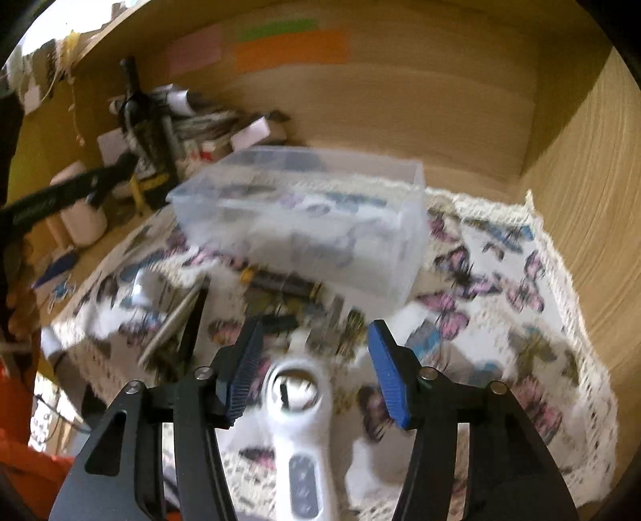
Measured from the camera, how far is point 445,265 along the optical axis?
0.240 metres

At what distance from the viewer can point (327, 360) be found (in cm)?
17.4

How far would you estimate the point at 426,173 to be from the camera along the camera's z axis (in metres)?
0.378

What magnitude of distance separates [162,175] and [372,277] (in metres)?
0.362

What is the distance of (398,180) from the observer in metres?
0.319

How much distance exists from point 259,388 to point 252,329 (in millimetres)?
84

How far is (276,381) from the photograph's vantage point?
133mm

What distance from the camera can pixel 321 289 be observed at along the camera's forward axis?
22.5 cm

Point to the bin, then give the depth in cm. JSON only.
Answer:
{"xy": [305, 217], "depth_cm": 18.6}

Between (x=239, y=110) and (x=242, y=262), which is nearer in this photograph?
(x=242, y=262)

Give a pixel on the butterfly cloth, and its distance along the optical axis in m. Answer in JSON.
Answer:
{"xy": [500, 281], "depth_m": 0.215}

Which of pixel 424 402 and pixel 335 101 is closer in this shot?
pixel 424 402

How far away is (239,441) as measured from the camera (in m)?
0.127

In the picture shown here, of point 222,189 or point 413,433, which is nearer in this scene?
point 413,433

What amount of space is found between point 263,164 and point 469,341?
351 millimetres

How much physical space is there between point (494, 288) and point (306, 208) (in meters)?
0.253

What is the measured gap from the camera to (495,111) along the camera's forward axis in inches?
9.96

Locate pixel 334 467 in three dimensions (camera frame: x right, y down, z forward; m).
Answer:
(0.012, 0.125, 0.115)

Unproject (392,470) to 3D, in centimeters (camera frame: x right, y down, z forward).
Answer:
(4.9, 12.8, 10.9)
